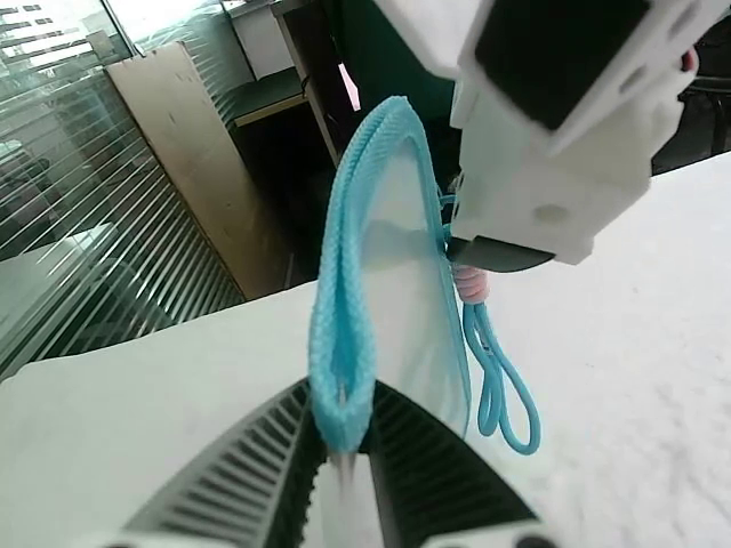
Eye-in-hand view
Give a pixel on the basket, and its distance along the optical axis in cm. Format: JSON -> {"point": null, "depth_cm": null}
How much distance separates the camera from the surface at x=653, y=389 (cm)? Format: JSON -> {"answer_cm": 30.5}
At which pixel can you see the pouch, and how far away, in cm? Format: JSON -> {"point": [344, 297], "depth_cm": 12.2}
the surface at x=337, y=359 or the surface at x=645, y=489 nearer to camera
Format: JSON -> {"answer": "surface at x=337, y=359"}
